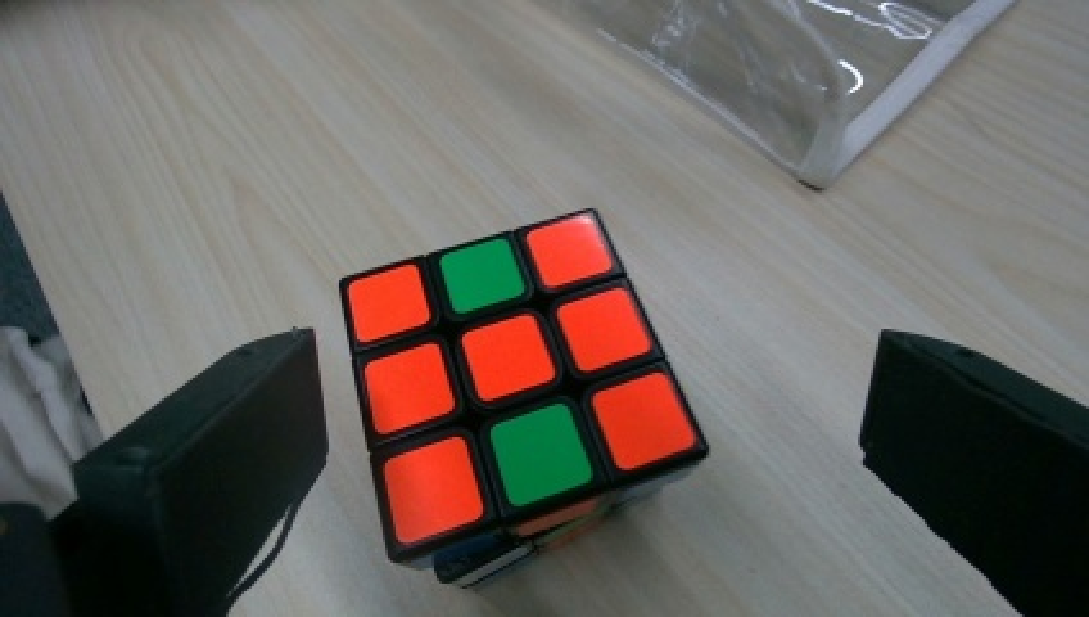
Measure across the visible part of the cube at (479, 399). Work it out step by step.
Physical span ≈ 5.5 cm
Edge pixels: (371, 449), (649, 322)
Span in pixels = √((649 - 371)² + (449 - 322)²) = 306 px
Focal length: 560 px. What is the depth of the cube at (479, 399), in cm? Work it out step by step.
Distance = focal length · physical span / span in pixels = 560 · 5.5 / 306 = 10.1 cm
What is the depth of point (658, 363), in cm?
10.2
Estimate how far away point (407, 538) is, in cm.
9.1
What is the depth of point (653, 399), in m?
0.099
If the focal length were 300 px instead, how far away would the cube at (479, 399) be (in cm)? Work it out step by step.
Distance = focal length · physical span / span in pixels = 300 · 5.5 / 306 = 5.4 cm
